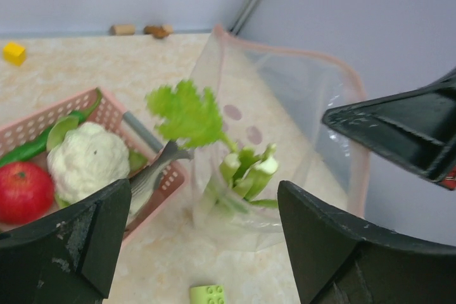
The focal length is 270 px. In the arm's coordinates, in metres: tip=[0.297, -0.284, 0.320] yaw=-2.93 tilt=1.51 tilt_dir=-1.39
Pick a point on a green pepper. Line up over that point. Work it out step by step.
Green pepper: pixel (28, 150)
Spot straight below the gripper: (110, 284)
Offset right in the image: about -0.146 m
Offset up in the image: about 0.145 m
Image right, in the arm's axes = (cos(yaw), sin(yaw)) = (cos(-2.93), sin(-2.93)) = (-0.978, -0.210)
Image up, in the arm's axes = (-sin(yaw), cos(yaw)) = (0.210, -0.978)
Move = offset right * image right + offset up * image up = -0.146 * (-0.978, -0.210) + 0.145 * (0.210, -0.978) = (0.173, -0.111) m
Target = tip + move = (0.297, -0.284) + (0.173, -0.111) = (0.470, -0.395) m
Distance to move = sqrt(0.173^2 + (-0.111)^2) = 0.206 m
Already lined up (within 0.02 m)? 0.206 >= 0.02, so no
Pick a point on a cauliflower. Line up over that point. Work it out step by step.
Cauliflower: pixel (88, 161)
Spot straight below the gripper: (110, 284)
Offset right in the image: about -0.068 m
Offset up in the image: about 0.125 m
Image right, in the arm's axes = (cos(yaw), sin(yaw)) = (cos(-2.93), sin(-2.93)) = (-0.978, -0.210)
Image up, in the arm's axes = (-sin(yaw), cos(yaw)) = (0.210, -0.978)
Move = offset right * image right + offset up * image up = -0.068 * (-0.978, -0.210) + 0.125 * (0.210, -0.978) = (0.093, -0.108) m
Target = tip + move = (0.297, -0.284) + (0.093, -0.108) = (0.390, -0.392) m
Distance to move = sqrt(0.093^2 + (-0.108)^2) = 0.143 m
Already lined up (within 0.02 m)? 0.143 >= 0.02, so no
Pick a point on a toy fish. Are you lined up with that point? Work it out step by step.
Toy fish: pixel (146, 180)
Spot straight below the gripper: (110, 284)
Offset right in the image: about 0.012 m
Offset up in the image: about 0.121 m
Image right, in the arm's axes = (cos(yaw), sin(yaw)) = (cos(-2.93), sin(-2.93)) = (-0.978, -0.210)
Image up, in the arm's axes = (-sin(yaw), cos(yaw)) = (0.210, -0.978)
Move = offset right * image right + offset up * image up = 0.012 * (-0.978, -0.210) + 0.121 * (0.210, -0.978) = (0.014, -0.121) m
Target = tip + move = (0.297, -0.284) + (0.014, -0.121) = (0.311, -0.405) m
Distance to move = sqrt(0.014^2 + (-0.121)^2) = 0.122 m
Lined up (within 0.02 m)? 0.122 >= 0.02, so no
